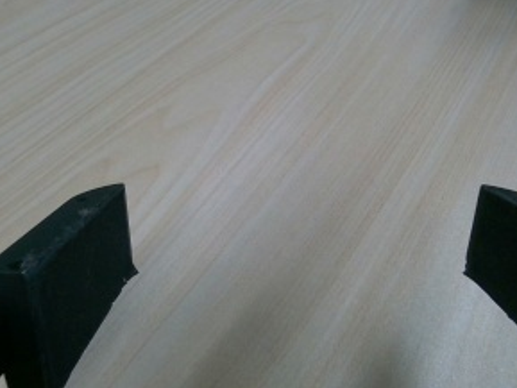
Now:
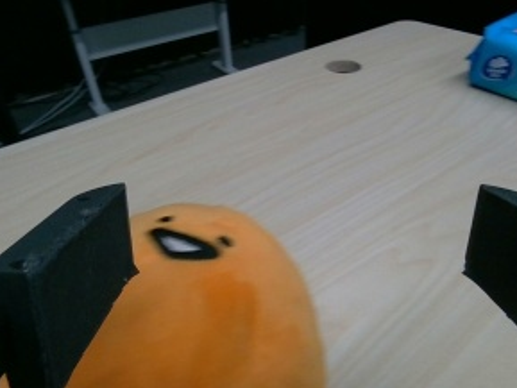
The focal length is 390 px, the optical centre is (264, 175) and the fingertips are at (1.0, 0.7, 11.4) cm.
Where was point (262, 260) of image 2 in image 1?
out of view
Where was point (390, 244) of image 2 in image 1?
[101, 154]
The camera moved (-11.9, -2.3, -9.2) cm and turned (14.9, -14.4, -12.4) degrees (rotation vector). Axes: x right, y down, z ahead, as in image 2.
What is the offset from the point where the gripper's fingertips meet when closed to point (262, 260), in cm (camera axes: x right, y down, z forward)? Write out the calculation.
Match in image 1: out of view, so can't triangulate
Depth ≈ 15.7 cm
Right of the camera = (x − centre x) × depth / focal length = (262 − 264) × 15.7 / 390 = -0.1 cm
Down from the camera = (y − centre y) × depth / focal length = (260 − 175) × 15.7 / 390 = 3.4 cm
From the fingertips = (right, down, depth) − fingertips = (-0.1, 3.4, 15.7) − (1.0, 0.7, 11.4) = (-1.1, 2.7, 4.3) cm
Between the fingers? no
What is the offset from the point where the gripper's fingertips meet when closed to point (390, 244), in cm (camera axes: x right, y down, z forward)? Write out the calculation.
Match in image 1: (101, 154)
Lens distortion: small
With the camera's turn undone = (101, 154) rotated by (-14.9, 14.4, 12.4) degrees = (203, 232)
Shift in x = 203 − 390 = -187 px
Pixels from centre = 203 − 264 = -61 px
Depth = (focal length × move right − pixels from centre × move ahead) / shift = (390 × (-11.9) − (-61) × (-9.2)) / (-187) = (-4641 − 561.2) / (-187) = -5202.2 / (-187) = 27.8 cm
Right of the camera = (x − centre x) × depth / focal length = (390 − 264) × 27.8 / 390 = 9.0 cm
Down from the camera = (y − centre y) × depth / focal length = (244 − 175) × 27.8 / 390 = 4.9 cm
From the fingertips = (right, down, depth) − fingertips = (9.0, 4.9, 27.8) − (1.0, 0.7, 11.4) = (8.0, 4.2, 16.4) cm
Between the fingers? no
